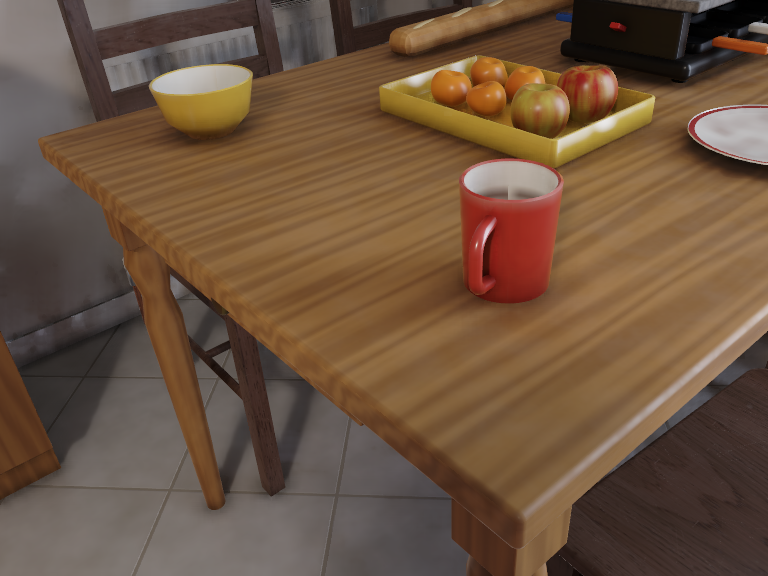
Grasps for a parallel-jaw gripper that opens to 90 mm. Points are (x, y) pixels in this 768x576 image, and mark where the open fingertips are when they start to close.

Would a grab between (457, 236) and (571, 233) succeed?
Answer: Yes

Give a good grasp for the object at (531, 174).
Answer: [[454, 223], [568, 215]]

